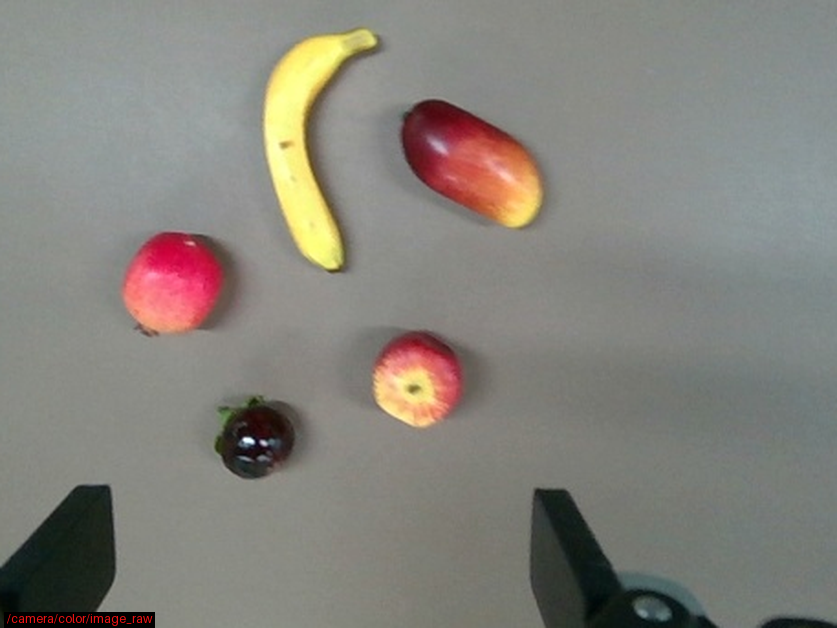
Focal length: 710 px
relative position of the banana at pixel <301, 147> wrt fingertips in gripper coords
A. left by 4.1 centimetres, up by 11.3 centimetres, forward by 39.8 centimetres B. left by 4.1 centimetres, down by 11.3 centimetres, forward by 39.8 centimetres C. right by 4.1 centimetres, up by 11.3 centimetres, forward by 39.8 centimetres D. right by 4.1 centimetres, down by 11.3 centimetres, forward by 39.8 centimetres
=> A
